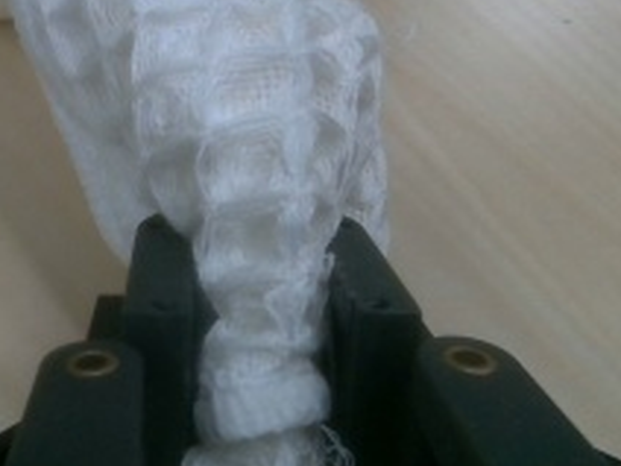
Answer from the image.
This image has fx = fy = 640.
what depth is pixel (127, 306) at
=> 7.3 cm
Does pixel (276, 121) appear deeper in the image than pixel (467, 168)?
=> no
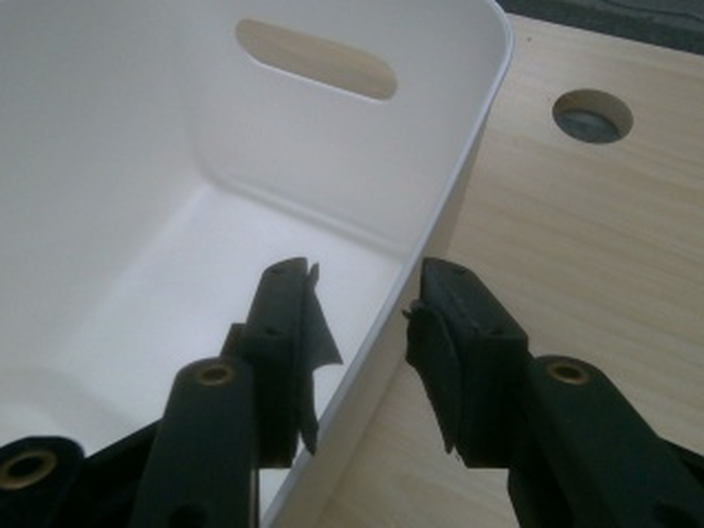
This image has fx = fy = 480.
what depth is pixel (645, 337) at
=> 25.2 cm
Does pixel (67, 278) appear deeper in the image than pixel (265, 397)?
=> yes
